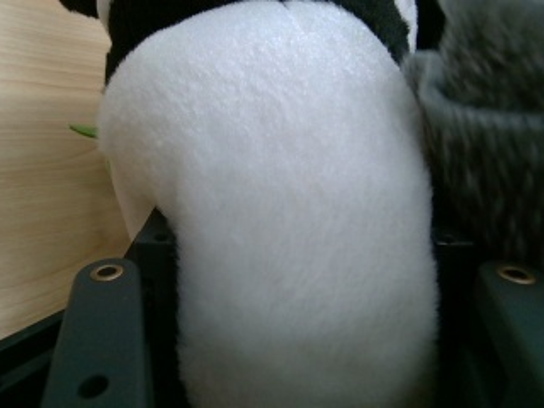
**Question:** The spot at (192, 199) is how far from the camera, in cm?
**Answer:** 7.4 centimeters

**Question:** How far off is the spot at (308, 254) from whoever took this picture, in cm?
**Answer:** 7.0 centimeters

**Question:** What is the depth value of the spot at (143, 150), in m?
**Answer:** 0.079 meters

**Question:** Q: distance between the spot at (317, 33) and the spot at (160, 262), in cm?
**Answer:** 5.7 centimeters

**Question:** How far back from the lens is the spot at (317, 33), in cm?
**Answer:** 7.7 centimeters

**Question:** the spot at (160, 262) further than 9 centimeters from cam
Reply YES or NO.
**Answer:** NO

